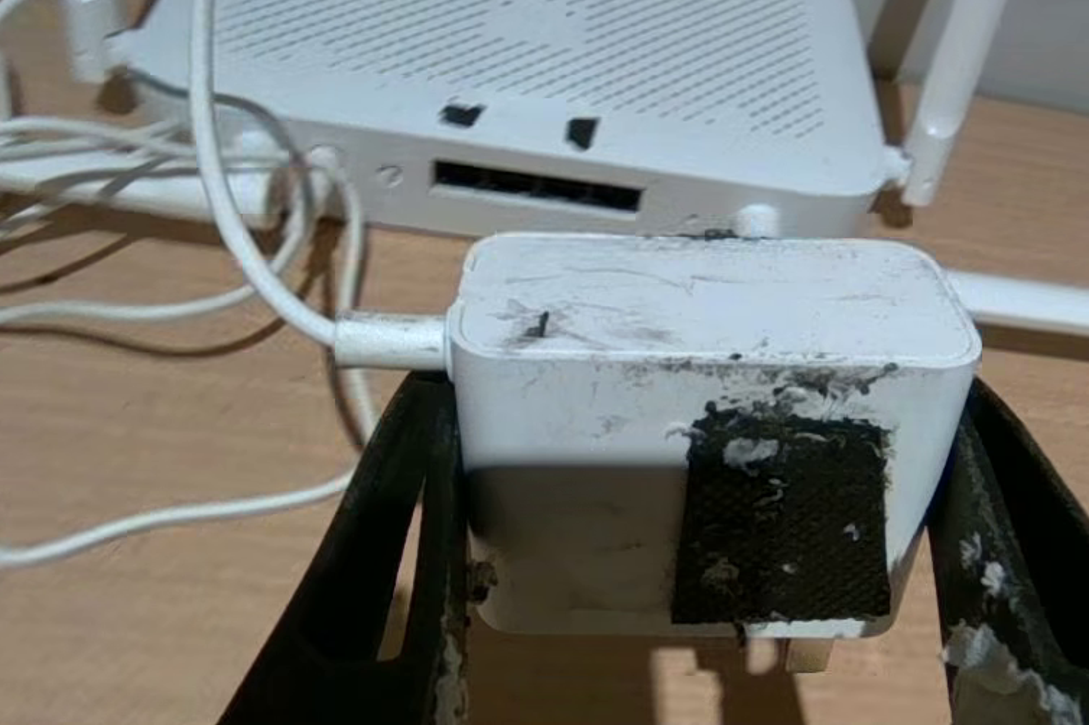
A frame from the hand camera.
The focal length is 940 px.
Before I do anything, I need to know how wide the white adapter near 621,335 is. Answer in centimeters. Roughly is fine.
5 cm.

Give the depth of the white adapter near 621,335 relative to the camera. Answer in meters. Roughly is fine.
0.10 m.

